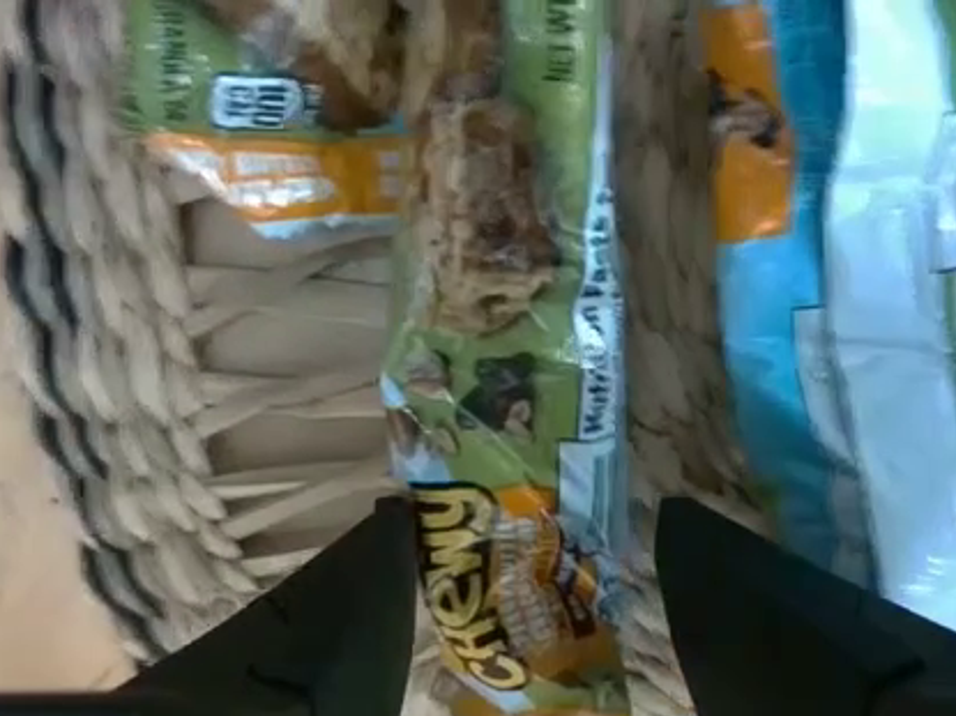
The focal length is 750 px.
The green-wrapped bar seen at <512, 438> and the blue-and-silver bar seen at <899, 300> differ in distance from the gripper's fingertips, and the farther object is the blue-and-silver bar.
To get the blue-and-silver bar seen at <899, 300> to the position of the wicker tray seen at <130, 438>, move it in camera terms 110 millimetres to the left, 18 millimetres down and 32 millimetres forward.
